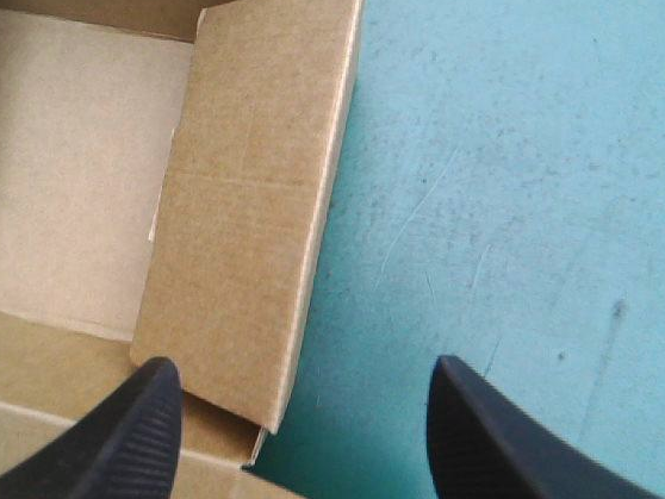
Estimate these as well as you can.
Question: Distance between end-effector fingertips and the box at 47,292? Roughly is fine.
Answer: 26cm.

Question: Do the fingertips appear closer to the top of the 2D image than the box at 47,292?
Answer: No.

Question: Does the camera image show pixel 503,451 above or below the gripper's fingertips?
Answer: Below.

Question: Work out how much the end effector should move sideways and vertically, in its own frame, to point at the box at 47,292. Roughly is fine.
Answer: Left by 14cm, down by 7cm.

